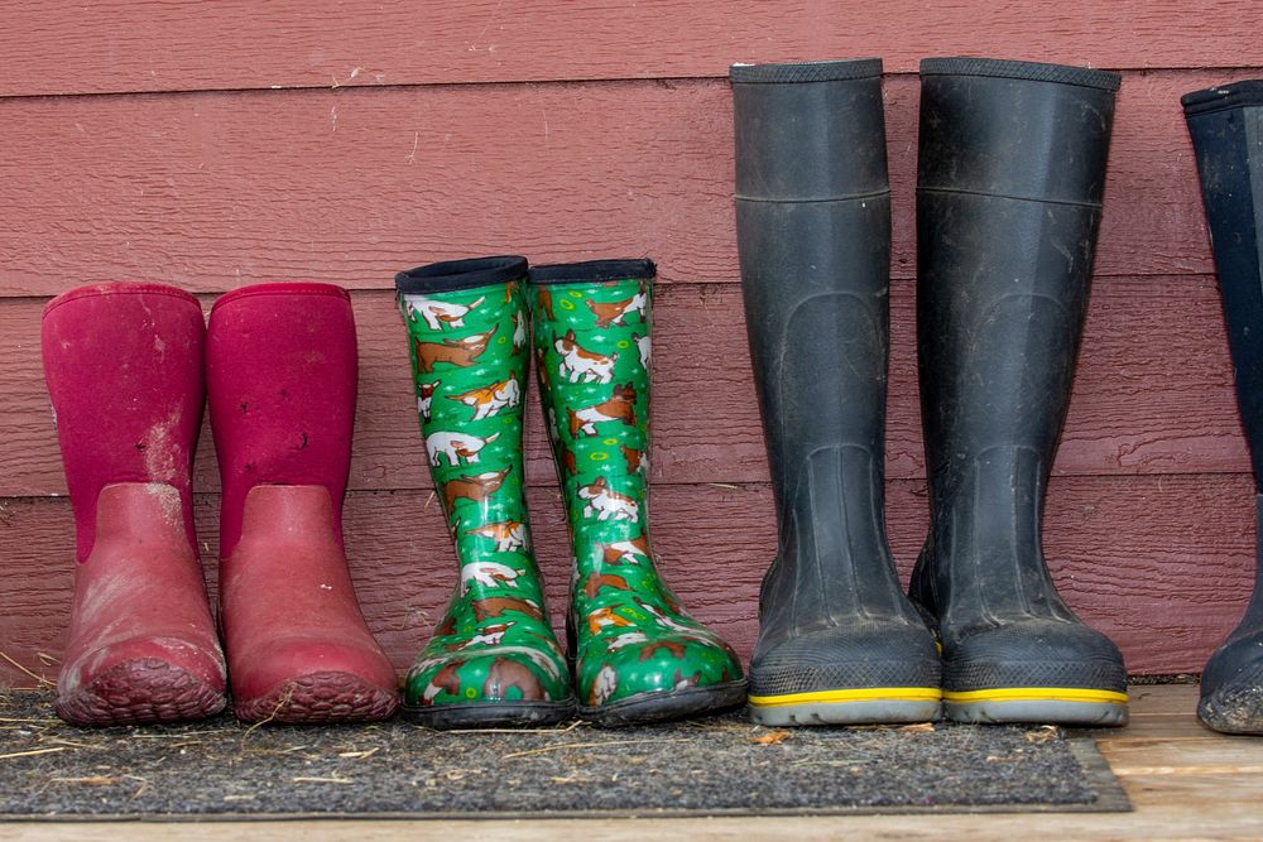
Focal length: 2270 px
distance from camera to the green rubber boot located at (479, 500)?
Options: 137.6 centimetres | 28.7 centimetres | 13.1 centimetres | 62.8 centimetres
137.6 centimetres
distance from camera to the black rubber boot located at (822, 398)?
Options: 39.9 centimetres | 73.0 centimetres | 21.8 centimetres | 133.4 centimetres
133.4 centimetres
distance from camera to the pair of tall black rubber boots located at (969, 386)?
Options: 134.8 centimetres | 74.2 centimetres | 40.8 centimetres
134.8 centimetres
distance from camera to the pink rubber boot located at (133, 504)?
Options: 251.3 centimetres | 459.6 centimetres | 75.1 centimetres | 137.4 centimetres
137.4 centimetres
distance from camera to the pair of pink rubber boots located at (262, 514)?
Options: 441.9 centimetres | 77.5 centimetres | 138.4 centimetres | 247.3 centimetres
138.4 centimetres
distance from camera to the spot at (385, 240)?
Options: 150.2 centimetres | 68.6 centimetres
150.2 centimetres
